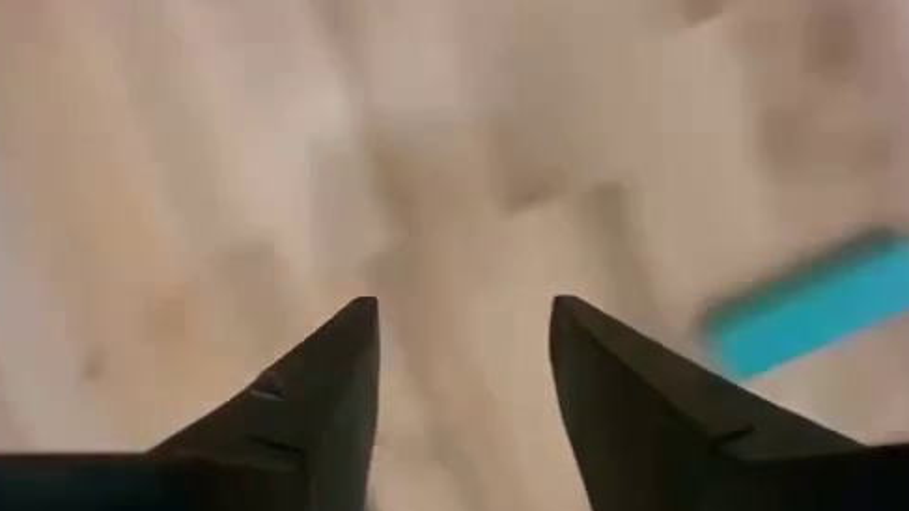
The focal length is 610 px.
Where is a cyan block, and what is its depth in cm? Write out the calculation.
Position in the image: (868, 284)
Opposite edges: (810, 267), (839, 338)
Size in pixels = sqrt((839 - 810)^2 + (338 - 267)^2) = 77 px
Physical size ≈ 2.6 cm
Distance from the camera = focal length * physical size / size in pixels = 610 * 2.6 / 77 = 20.6 cm
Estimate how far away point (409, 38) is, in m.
0.215
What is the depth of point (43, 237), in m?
0.239
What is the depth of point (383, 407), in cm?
24.4
